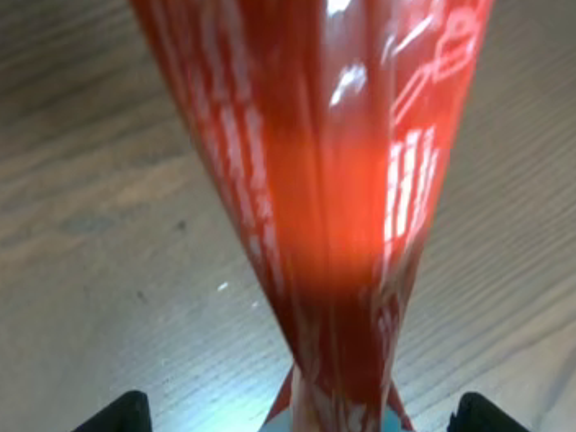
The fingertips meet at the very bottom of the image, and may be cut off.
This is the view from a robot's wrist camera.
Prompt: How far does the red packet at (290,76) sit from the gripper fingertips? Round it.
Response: The gap is 0.07 m.

